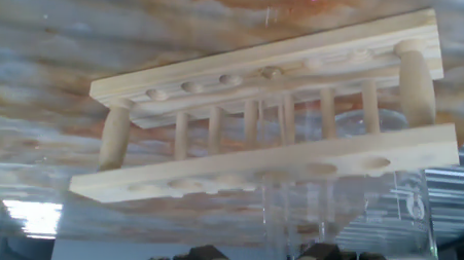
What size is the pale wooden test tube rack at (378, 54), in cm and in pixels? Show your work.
Physical size ≈ 21.8 cm
Opposite edges: (103, 137), (432, 88)
Apparent size = √((432 − 103)² + (137 − 88)²) = 333 px
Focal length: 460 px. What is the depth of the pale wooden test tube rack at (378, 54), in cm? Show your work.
Depth = focal length × physical size / apparent size = 460 × 21.8 / 333 = 30.1 cm
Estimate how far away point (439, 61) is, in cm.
28.8
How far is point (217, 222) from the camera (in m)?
0.750
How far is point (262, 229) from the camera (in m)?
0.794
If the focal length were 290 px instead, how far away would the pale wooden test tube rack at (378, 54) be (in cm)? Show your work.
Depth = focal length × physical size / apparent size = 290 × 21.8 / 333 = 19.0 cm
